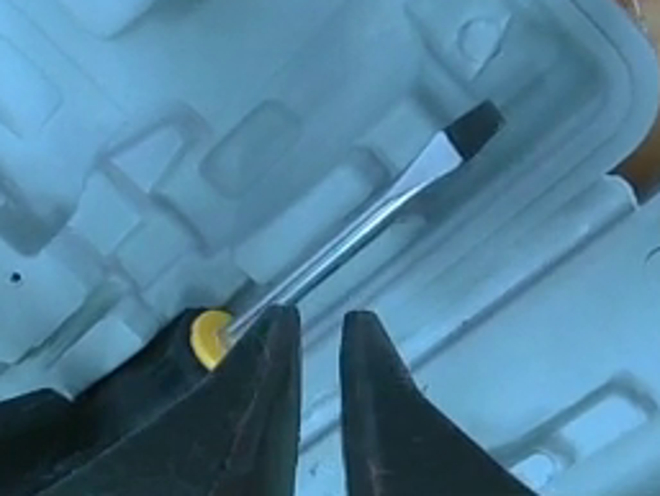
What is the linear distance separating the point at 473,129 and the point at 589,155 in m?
0.020

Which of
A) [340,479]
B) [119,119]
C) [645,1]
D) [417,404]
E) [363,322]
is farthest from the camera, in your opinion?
[340,479]

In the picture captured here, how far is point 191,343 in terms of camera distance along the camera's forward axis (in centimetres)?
19.9

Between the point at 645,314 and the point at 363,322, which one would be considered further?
the point at 645,314

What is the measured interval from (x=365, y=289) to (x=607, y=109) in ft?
0.176

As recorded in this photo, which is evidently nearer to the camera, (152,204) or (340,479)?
(152,204)

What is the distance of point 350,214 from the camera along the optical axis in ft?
0.611

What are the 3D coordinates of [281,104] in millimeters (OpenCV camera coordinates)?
(-9, -27, 187)

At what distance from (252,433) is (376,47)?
0.095 m

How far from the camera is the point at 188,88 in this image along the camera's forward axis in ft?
0.624

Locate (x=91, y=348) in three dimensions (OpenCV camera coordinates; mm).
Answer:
(-50, 21, 213)

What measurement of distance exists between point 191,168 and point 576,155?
2.97 inches

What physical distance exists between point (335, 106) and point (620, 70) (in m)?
0.053

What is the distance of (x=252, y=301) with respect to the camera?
7.79 inches

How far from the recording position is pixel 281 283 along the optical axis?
194 millimetres

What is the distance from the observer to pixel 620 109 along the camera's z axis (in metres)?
0.160

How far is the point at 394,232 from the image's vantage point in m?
0.182

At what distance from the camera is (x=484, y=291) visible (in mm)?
185

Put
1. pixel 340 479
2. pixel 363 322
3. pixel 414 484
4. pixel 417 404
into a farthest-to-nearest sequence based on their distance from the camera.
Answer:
pixel 340 479 > pixel 363 322 > pixel 417 404 > pixel 414 484

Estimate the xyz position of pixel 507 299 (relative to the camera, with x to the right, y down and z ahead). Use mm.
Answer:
(33, 10, 188)

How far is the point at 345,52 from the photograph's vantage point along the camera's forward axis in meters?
0.179

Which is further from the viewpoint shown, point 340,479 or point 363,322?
point 340,479

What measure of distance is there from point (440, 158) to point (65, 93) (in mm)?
77
